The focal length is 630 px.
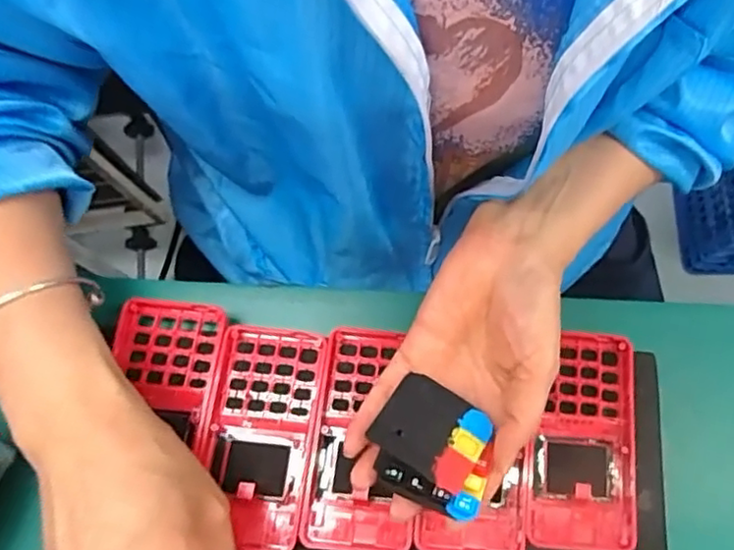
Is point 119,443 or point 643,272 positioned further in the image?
point 643,272

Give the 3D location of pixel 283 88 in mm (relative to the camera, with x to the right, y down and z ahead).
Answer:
(-39, -89, 306)

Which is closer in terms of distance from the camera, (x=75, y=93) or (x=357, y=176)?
(x=357, y=176)

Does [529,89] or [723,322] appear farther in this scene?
[723,322]

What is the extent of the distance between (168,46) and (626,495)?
1.135 feet

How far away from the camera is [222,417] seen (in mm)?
389

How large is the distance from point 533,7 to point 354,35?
0.079 m

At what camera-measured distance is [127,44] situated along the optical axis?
0.299 meters

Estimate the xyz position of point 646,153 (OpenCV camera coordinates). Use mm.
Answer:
(170, -74, 364)

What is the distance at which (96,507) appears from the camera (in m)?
0.295

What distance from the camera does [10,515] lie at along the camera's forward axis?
389 mm

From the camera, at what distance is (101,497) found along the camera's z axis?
29.7 centimetres

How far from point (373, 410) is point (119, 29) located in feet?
0.713

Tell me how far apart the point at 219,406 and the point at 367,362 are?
8.9 centimetres

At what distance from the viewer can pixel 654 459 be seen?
0.371 m

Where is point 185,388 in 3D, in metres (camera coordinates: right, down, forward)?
(-0.107, 0.067, 0.398)

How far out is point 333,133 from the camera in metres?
0.321

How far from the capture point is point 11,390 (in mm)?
320

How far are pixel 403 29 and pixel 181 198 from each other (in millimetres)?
382

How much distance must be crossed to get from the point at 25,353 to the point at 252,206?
0.571ft

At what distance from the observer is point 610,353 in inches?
15.01

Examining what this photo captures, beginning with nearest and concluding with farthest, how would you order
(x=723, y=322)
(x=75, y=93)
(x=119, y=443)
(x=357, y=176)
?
(x=119, y=443)
(x=357, y=176)
(x=75, y=93)
(x=723, y=322)

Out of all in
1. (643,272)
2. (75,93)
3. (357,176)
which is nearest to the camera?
(357,176)
